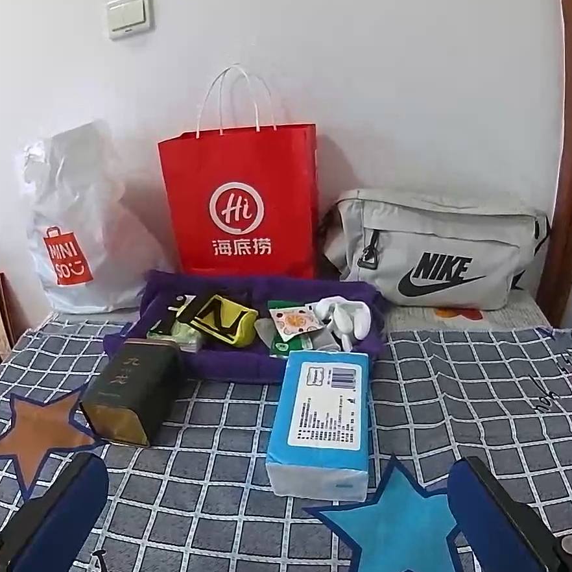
Input: Determine whether the blue tissue pack seen at (319, 443) is wider than 6.3 cm.
(a) No (b) Yes
Output: b
Input: Which of these two is further from the camera: the blue tissue pack seen at (319, 443), the grey NIKE pouch seen at (430, 250)?
(a) the blue tissue pack (b) the grey NIKE pouch
Output: b
Input: depth from camera for the brown star seen at (37, 432)
(a) 10.8 cm (b) 27.4 cm (c) 43.5 cm (d) 17.2 cm
Output: c
Input: How far back from the lens is the red paper bag seen at (239, 189)?
(a) 33.4 cm (b) 97.6 cm (c) 57.1 cm (d) 166.9 cm
Output: c
